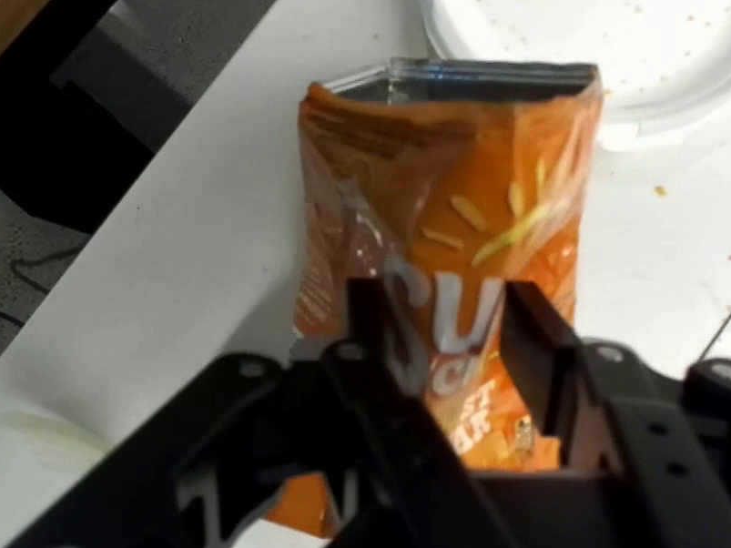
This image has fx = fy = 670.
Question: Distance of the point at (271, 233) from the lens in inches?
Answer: 9.6 inches

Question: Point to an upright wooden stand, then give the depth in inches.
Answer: I'd need a view that shows the upright wooden stand, and this one doesn't.

